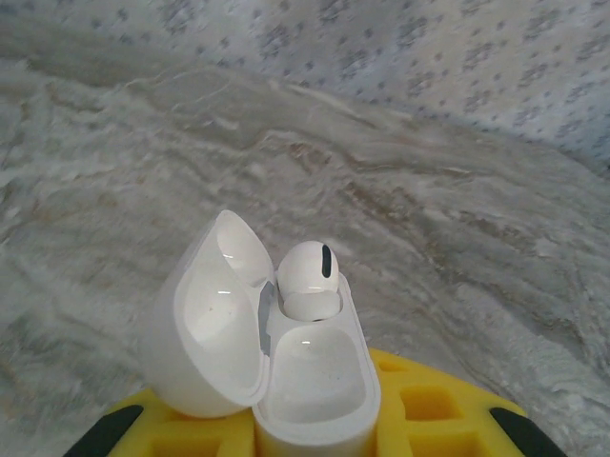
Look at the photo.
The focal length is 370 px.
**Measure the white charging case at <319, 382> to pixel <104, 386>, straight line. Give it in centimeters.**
approximately 21.4cm

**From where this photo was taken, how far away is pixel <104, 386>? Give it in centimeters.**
approximately 22.3cm

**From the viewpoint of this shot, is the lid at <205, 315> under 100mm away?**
yes

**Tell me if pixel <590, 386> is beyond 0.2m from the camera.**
yes

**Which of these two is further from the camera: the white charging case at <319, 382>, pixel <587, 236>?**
pixel <587, 236>

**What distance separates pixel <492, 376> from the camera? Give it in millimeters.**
approximately 335mm

